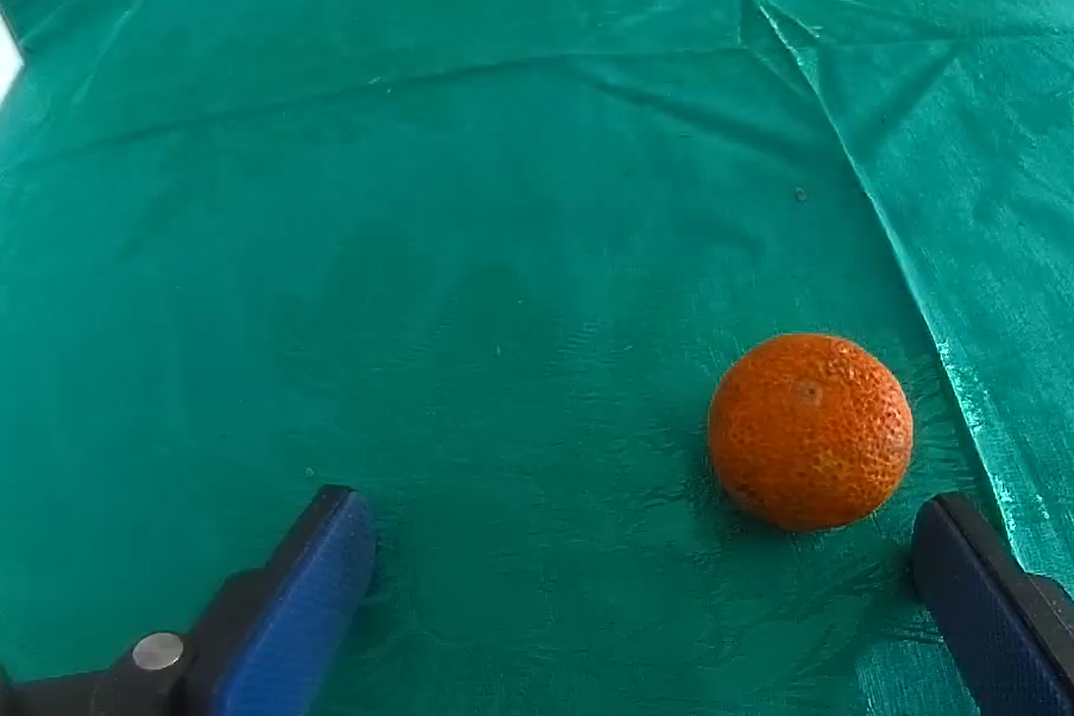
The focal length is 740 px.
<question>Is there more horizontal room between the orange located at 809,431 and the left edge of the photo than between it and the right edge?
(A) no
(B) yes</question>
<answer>(B) yes</answer>
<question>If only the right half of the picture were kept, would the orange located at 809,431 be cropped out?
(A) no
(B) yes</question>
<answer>(A) no</answer>
